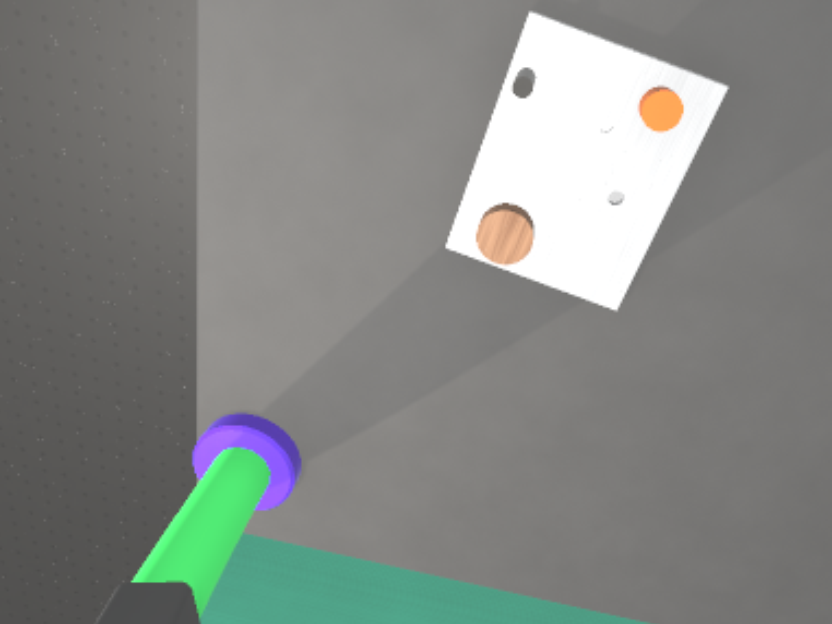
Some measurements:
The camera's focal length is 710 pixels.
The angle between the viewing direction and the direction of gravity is 28°.
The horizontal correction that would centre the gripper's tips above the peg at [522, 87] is 3 cm.
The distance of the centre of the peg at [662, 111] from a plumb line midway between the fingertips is 6 cm.
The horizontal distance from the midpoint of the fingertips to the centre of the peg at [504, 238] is 9 cm.
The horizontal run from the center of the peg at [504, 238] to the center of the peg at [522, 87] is 10 cm.
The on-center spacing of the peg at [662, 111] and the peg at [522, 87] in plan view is 8 cm.
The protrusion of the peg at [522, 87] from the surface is 4 cm.
